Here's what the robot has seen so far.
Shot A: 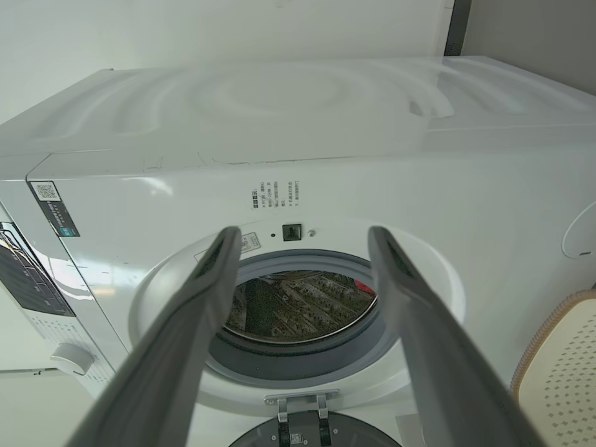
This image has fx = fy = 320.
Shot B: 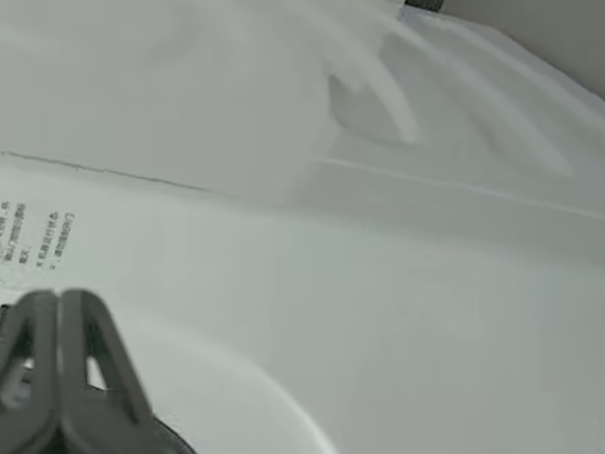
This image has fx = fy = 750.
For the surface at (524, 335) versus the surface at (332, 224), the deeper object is the surface at (524, 335).
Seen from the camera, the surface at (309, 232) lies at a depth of 340 mm.
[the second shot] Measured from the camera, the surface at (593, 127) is 646 mm away.
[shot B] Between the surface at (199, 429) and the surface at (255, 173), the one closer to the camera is the surface at (255, 173).
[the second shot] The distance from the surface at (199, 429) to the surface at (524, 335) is 168 mm.
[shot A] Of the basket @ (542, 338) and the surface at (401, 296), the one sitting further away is the basket @ (542, 338).
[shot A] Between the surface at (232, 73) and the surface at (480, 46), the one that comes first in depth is the surface at (232, 73).
